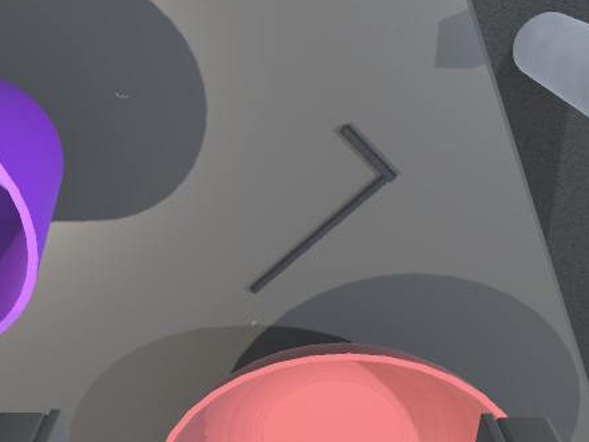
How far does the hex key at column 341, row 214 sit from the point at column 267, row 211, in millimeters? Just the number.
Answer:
30
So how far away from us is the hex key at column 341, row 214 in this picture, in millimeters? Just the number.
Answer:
271
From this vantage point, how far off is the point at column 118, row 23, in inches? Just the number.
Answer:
9
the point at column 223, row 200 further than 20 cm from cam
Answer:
Yep.
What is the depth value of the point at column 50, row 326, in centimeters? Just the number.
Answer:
30
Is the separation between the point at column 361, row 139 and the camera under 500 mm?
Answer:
Yep.
